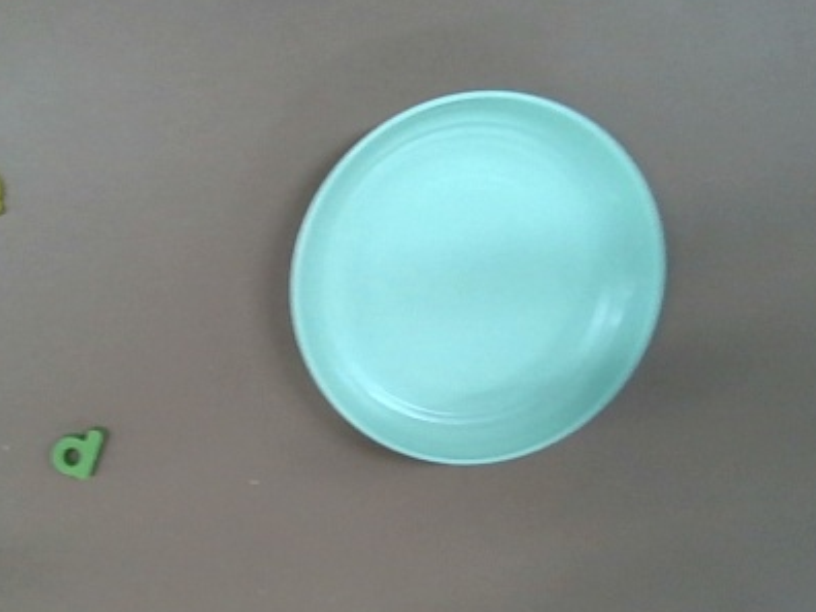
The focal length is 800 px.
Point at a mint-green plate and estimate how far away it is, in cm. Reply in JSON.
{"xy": [481, 262], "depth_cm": 44.0}
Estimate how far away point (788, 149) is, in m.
0.430
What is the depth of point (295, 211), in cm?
43.4
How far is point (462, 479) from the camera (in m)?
0.482
